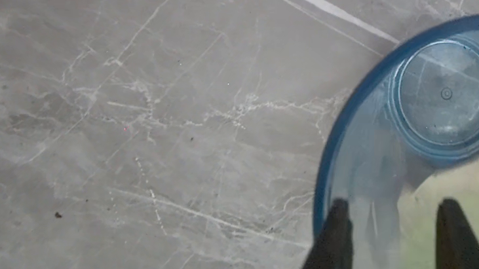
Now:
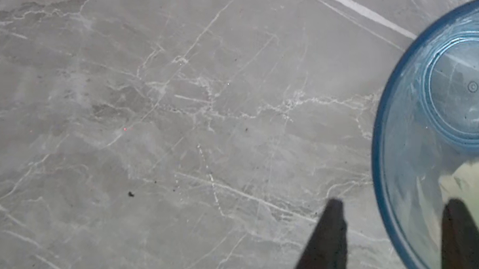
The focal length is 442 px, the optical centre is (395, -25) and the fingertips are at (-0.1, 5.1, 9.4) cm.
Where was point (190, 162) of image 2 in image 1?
[127, 177]
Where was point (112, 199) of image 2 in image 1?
[36, 222]
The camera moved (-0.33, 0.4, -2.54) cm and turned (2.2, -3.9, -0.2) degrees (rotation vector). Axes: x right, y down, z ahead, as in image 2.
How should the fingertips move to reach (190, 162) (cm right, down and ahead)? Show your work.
In image 1: (127, 177)
Lens distortion: small
Without the rotation = (127, 177) rotated by (-2.2, 3.9, 0.2) degrees = (162, 189)
Shift in x = 162 - 190 = -28 px
Pixels from centre = 162 - 395 = -233 px
Depth = (focal length · move right - pixels from centre · move ahead) / shift = (442 · (-0.33) - (-233) · (-2.54)) / (-28) = (-145.86 - 591.82) / (-28) = -737.68 / (-28) = 26.3 cm
Right of the camera ≈ -12.2 cm
Down from the camera ≈ 10.5 cm
From the fingertips = (right, down, depth) - fingertips = (-12.2, 10.5, 26.3) - (-0.1, 5.1, 9.4) = (-12.1, 5.4, 16.9) cm
Between the fingers? no
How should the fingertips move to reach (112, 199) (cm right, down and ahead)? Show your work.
In image 1: (36, 222)
Lens distortion: small
Without the rotation = (36, 222) rotated by (-2.2, 3.9, 0.2) degrees = (76, 230)
Shift in x = 76 - 112 = -36 px
Pixels from centre = 76 - 395 = -319 px
Depth = (focal length · move right - pixels from centre · move ahead) / shift = (442 · (-0.33) - (-319) · (-2.54)) / (-36) = (-145.86 - 810.26) / (-36) = -956.12 / (-36) = 26.6 cm
Right of the camera ≈ -17.0 cm
Down from the camera ≈ 12.7 cm
From the fingertips = (right, down, depth) - fingertips = (-17.0, 12.7, 26.6) - (-0.1, 5.1, 9.4) = (-16.9, 7.6, 17.2) cm
Between the fingers? no
